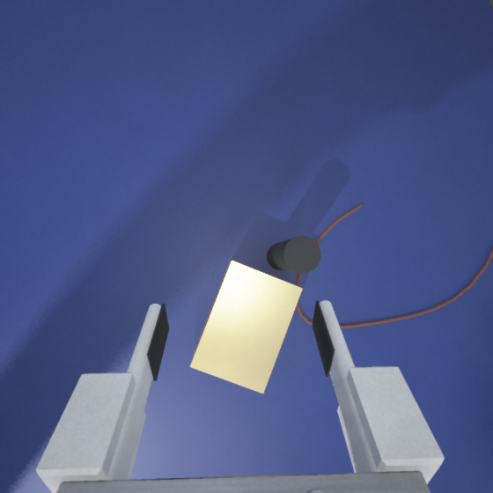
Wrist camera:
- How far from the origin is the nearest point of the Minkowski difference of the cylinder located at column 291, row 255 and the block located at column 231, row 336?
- 0.3 in
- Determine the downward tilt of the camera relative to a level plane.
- 84°
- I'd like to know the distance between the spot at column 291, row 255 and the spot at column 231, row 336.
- 3.4 in
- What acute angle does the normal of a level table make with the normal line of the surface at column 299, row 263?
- 0°
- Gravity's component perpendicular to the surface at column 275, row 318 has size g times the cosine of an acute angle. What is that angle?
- 0°
